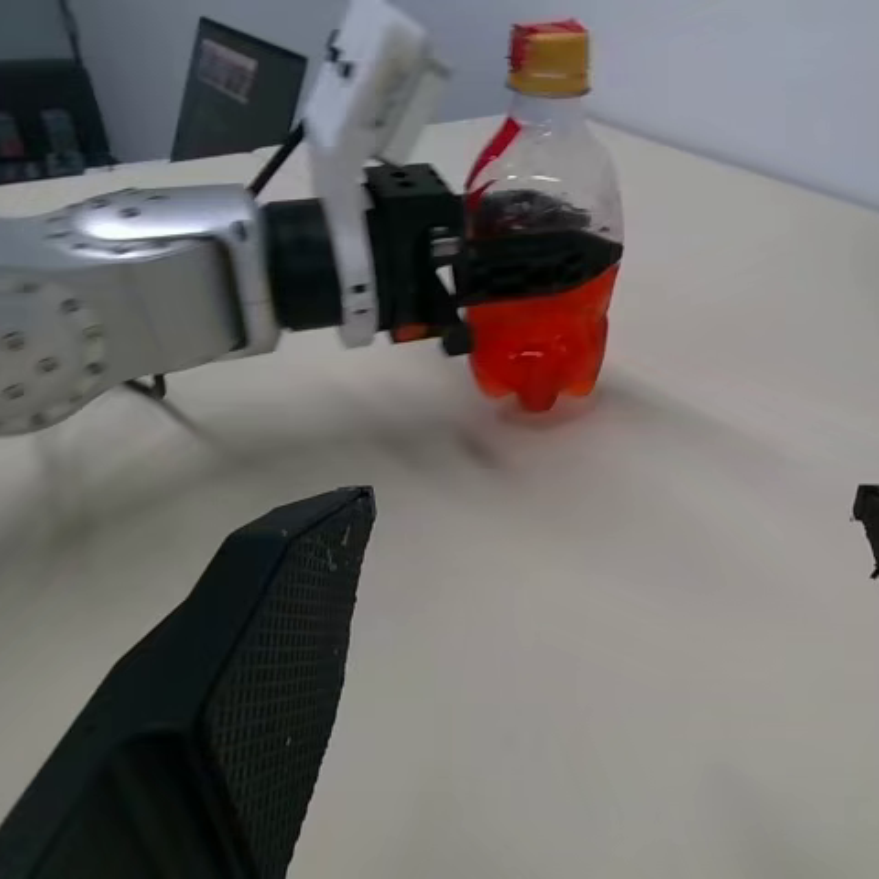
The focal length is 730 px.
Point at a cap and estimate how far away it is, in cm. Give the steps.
Pixel: (548, 54)
Opposite edges: (510, 58), (588, 58)
Size in the image = 588 - 510 = 78 px
Real size: about 3.0 cm
Depth = focal length * real size / size in the image = 730 * 3.0 / 78 = 28.1 cm
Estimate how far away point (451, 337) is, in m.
0.299
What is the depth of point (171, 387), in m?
0.354
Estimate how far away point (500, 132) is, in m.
0.288
